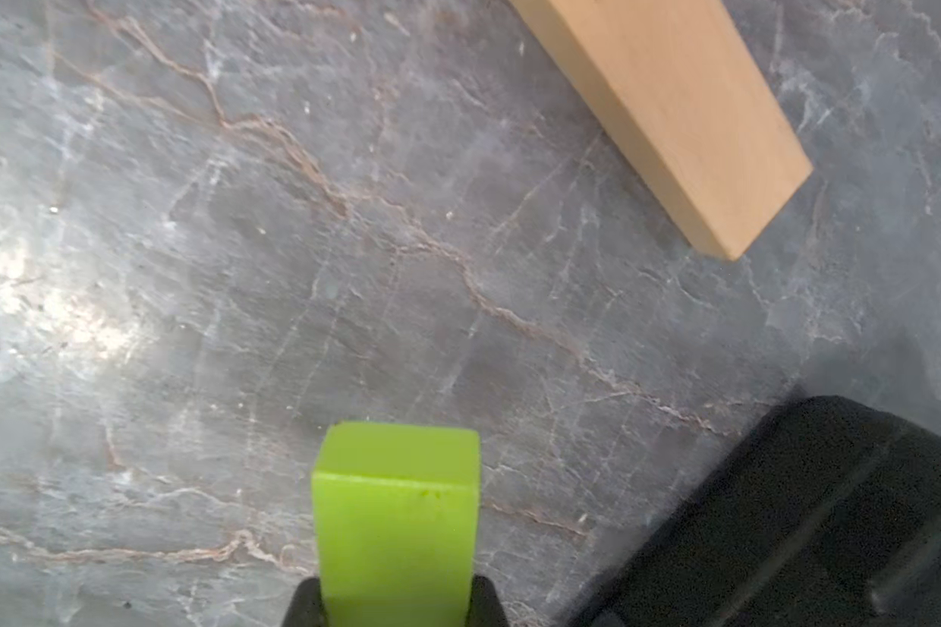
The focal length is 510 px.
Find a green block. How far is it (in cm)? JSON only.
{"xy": [398, 479], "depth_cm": 7.5}
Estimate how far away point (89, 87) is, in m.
0.102
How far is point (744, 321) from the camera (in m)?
0.164
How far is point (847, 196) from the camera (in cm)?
15.9
